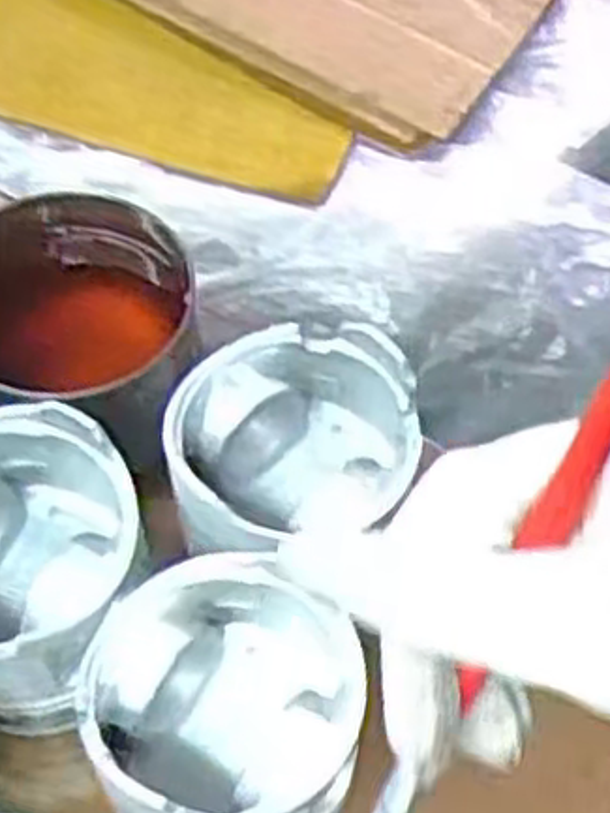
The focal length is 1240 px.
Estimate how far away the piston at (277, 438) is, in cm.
47.1
